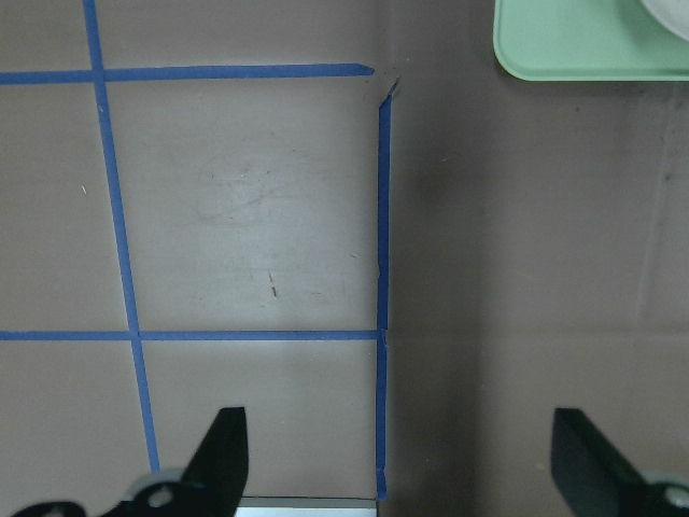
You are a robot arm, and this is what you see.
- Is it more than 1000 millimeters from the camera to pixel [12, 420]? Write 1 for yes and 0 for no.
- 0
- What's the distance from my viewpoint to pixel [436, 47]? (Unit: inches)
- 16.3 inches
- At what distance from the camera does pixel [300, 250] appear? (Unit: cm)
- 46.8 centimeters
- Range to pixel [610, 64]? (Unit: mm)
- 413 millimeters
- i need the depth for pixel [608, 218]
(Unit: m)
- 0.452 meters
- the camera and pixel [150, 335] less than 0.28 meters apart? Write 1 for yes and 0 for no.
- 0
